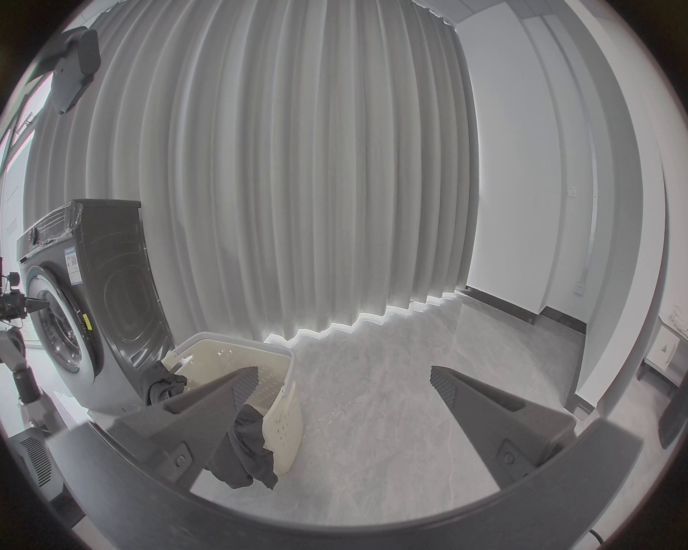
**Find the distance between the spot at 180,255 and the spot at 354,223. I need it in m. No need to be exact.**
around 0.89 metres

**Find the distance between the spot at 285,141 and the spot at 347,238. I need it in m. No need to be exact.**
around 0.57 metres

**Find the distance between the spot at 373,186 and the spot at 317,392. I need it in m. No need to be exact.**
around 1.08 metres

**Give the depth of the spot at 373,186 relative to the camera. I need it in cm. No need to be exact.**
around 100 centimetres

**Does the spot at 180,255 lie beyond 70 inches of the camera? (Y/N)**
N

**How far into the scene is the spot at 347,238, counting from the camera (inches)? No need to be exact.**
around 39 inches

